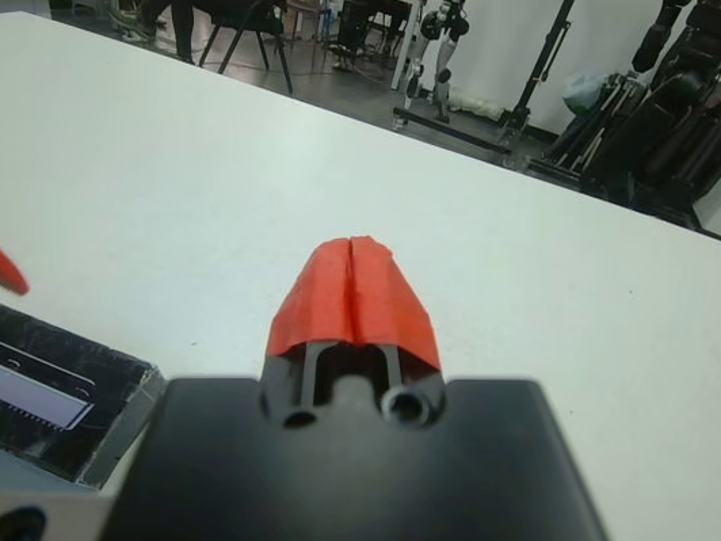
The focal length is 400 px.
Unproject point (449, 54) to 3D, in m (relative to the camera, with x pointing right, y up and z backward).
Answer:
(0.658, 1.601, -3.085)

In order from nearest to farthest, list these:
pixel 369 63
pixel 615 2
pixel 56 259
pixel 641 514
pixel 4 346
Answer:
pixel 4 346 → pixel 641 514 → pixel 56 259 → pixel 615 2 → pixel 369 63

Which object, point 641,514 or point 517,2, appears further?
point 517,2

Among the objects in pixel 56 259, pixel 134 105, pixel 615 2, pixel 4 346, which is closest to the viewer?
pixel 4 346

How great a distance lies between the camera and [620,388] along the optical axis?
1.001 feet

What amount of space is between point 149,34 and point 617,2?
3116 millimetres

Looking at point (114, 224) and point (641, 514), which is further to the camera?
point (114, 224)

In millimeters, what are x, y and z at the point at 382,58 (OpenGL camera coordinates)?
(212, 2027, -3961)

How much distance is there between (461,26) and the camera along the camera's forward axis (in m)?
2.937

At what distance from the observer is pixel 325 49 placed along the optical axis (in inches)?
154.30

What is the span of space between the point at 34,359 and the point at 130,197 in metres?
0.218

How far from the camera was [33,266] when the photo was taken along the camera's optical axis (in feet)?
0.886

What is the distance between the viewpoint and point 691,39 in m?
1.565

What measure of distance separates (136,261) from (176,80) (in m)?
0.439

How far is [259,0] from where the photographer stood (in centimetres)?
249.0

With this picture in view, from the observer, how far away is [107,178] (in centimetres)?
37.2

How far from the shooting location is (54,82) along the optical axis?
20.41 inches

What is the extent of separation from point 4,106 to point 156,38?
9.946 feet

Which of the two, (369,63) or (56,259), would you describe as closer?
(56,259)

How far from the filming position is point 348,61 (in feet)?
12.605

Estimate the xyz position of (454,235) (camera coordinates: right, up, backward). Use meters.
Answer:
(0.099, 0.037, -0.430)

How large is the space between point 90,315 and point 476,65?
11.436ft

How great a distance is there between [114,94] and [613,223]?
0.679 m
